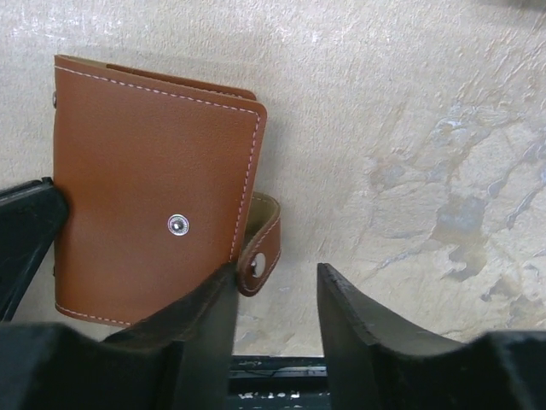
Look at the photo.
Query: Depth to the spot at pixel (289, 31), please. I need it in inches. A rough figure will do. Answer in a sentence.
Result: The z-distance from the camera to the spot at pixel (289, 31) is 6 inches.
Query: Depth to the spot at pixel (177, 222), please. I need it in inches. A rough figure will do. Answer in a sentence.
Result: The z-distance from the camera to the spot at pixel (177, 222) is 6 inches.
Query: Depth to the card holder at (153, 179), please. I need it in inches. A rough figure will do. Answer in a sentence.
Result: The z-distance from the camera to the card holder at (153, 179) is 6 inches.
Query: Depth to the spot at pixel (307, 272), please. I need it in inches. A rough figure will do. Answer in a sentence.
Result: The z-distance from the camera to the spot at pixel (307, 272) is 7 inches.
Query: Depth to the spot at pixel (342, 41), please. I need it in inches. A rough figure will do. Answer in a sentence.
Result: The z-distance from the camera to the spot at pixel (342, 41) is 6 inches.
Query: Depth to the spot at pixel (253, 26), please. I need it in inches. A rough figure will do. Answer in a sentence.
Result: The z-distance from the camera to the spot at pixel (253, 26) is 6 inches.
